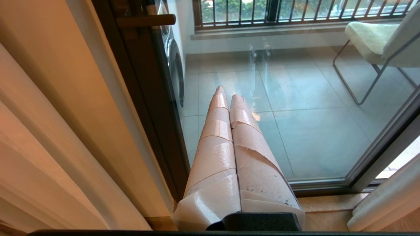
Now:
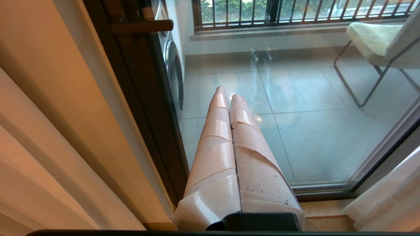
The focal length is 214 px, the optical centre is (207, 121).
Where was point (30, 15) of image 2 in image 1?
[40, 9]
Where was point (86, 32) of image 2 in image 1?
[93, 26]
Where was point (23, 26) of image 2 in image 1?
[34, 20]
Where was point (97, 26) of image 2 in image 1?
[103, 21]
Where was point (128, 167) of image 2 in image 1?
[130, 160]
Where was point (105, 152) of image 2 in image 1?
[108, 144]
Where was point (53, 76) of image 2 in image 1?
[61, 69]
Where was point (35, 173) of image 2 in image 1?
[43, 163]
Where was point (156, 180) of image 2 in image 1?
[157, 174]
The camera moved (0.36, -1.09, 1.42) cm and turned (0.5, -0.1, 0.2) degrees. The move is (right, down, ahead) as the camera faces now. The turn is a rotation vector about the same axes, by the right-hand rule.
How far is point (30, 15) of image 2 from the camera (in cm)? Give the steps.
In image 1: (40, 9)
Lens distortion: small
With the camera's turn undone = (40, 9) rotated by (-0.5, 0.1, -0.2) degrees = (41, 12)
Disparity in x = 41 − 30 = 11 px
Pixels from centre = 41 − 207 = -166 px
Depth = (focal length × move right − pixels from centre × move ahead) ÷ disparity = (214 × 0.36 − (-166) × 1.42) ÷ 11 = (77.04 − (-235.72)) ÷ 11 = 312.76 ÷ 11 = 28.4 cm
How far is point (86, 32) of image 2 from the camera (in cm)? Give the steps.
In image 1: (93, 26)
Lens distortion: small
With the camera's turn undone = (93, 26) rotated by (-0.5, 0.1, -0.2) degrees = (94, 29)
Disparity in x = 94 − 86 = 8 px, too small to triangulate
Depth by eye ≈ 34.5 cm
